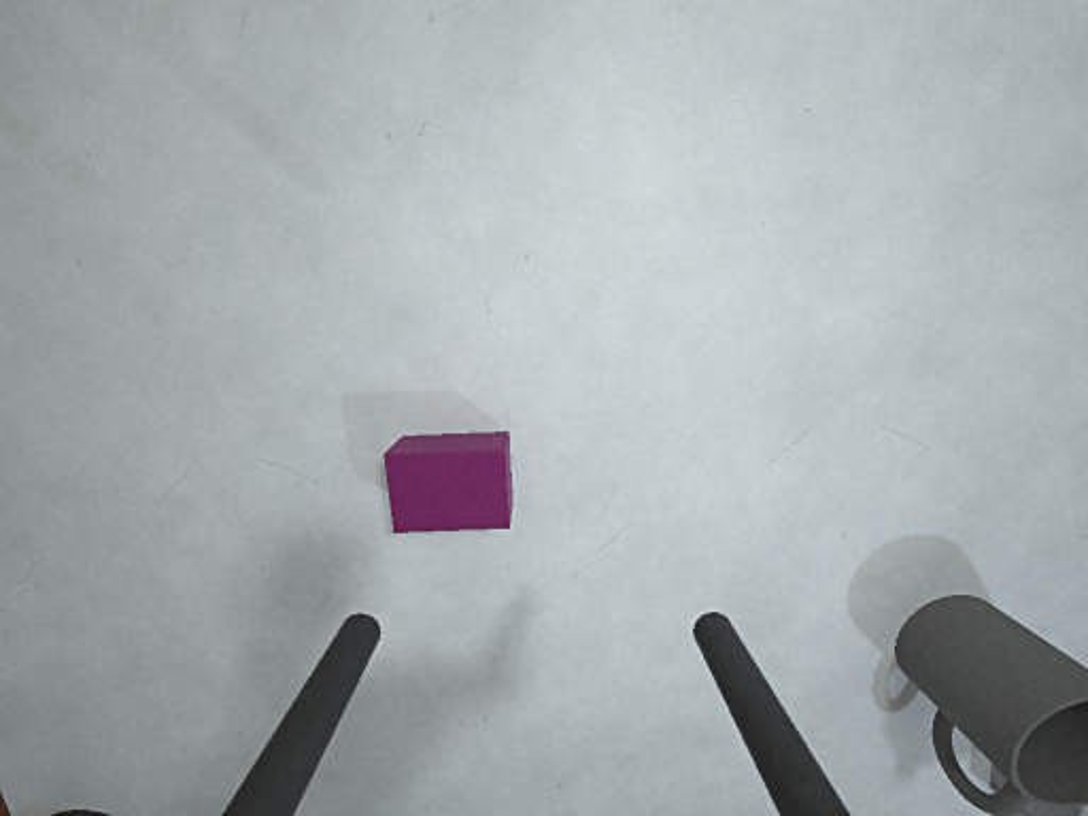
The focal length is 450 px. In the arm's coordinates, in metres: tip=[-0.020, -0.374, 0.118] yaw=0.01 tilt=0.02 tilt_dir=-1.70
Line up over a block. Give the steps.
Block: pixel (449, 483)
Going straight down, the gripper lands at: (539, 441)
Gap right in the picture: about -0.046 m
Gap up in the picture: about -0.012 m
Picture right, in the arm's axes = (cos(yaw), sin(yaw)) = (cos(0.01), sin(0.01)) = (1.000, 0.010)
Picture up, in the arm's axes = (-sin(yaw), cos(yaw)) = (-0.010, 1.000)
Move = gap right * picture right + gap up * picture up = -0.046 * (1.000, 0.010) + (-0.012) * (-0.010, 1.000) = (-0.046, -0.012) m
Goal = tip + move = (-0.020, -0.374) + (-0.046, -0.012) = (-0.066, -0.386) m
Length of the move = sqrt((-0.046)^2 + (-0.012)^2) = 0.048 m
Already lined up (within 0.02 m)? 0.048 >= 0.02, so no
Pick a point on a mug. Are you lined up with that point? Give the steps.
Mug: pixel (999, 702)
Going straight down, the gripper lands at: (539, 441)
Gap right in the picture: about 0.244 m
Gap up in the picture: about -0.124 m
Picture right, in the arm's axes = (cos(yaw), sin(yaw)) = (cos(0.01), sin(0.01)) = (1.000, 0.010)
Picture up, in the arm's axes = (-sin(yaw), cos(yaw)) = (-0.010, 1.000)
Move = gap right * picture right + gap up * picture up = 0.244 * (1.000, 0.010) + (-0.124) * (-0.010, 1.000) = (0.245, -0.122) m
Goal = tip + move = (-0.020, -0.374) + (0.245, -0.122) = (0.225, -0.496) m
Length of the move = sqrt(0.245^2 + (-0.122)^2) = 0.274 m
Lined up (within 0.02 m)? 0.274 >= 0.02, so no
